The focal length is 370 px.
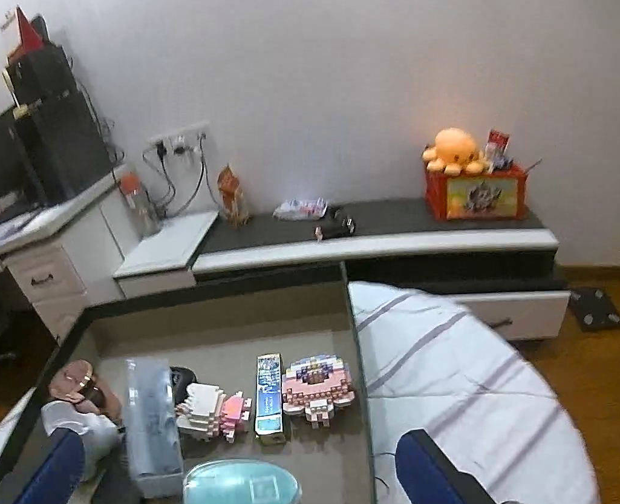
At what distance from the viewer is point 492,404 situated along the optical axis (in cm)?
23.8

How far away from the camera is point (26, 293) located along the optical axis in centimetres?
103.2

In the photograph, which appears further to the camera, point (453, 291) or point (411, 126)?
point (411, 126)

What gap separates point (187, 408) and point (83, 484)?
0.11m

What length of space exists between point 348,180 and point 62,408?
124.5 cm

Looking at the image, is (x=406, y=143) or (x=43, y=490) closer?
(x=43, y=490)

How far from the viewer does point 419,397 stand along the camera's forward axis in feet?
0.84

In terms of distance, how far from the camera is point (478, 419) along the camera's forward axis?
9.06 inches

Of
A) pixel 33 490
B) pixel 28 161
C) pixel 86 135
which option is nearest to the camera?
pixel 33 490

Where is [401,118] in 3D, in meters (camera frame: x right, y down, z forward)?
(0.332, -0.475, 1.238)

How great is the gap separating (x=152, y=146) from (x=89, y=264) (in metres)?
0.53

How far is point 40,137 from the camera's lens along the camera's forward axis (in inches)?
37.95

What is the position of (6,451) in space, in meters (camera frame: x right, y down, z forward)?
(-0.236, 0.148, 0.189)

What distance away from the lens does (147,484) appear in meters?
0.17

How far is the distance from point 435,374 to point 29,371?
1944 mm

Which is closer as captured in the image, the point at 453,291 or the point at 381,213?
the point at 453,291

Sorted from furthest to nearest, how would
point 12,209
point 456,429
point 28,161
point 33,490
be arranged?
1. point 12,209
2. point 28,161
3. point 456,429
4. point 33,490

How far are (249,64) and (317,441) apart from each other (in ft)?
4.06

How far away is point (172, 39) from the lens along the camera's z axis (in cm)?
111.8

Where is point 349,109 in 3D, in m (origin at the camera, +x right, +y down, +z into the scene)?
(0.151, -0.500, 1.237)

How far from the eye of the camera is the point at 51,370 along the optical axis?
0.27m

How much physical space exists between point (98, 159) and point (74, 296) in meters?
0.54

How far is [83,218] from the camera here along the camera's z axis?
3.505ft
